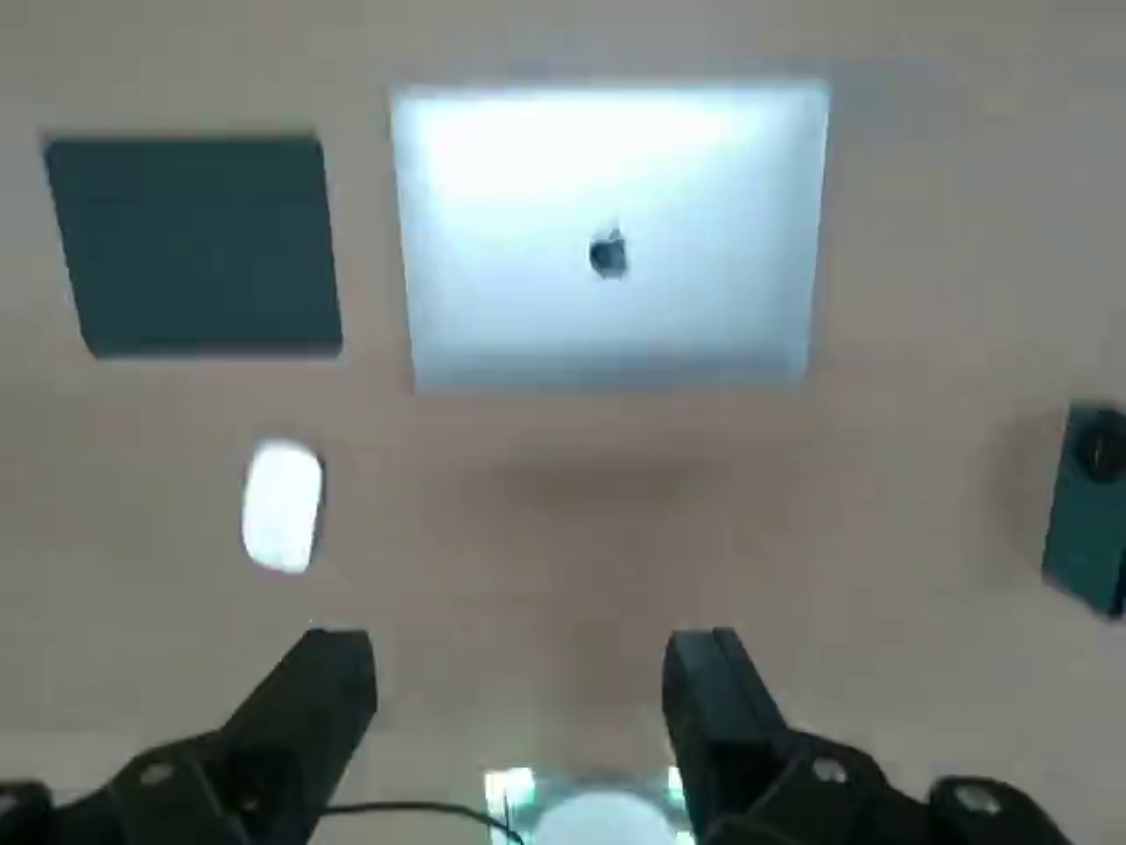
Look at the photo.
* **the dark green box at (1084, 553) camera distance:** 0.543 m
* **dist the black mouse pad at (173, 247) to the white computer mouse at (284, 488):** 0.205 m
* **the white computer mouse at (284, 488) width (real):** 0.063 m
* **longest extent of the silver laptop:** 0.304 m
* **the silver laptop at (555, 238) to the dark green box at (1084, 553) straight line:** 0.490 m
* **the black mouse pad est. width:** 0.206 m
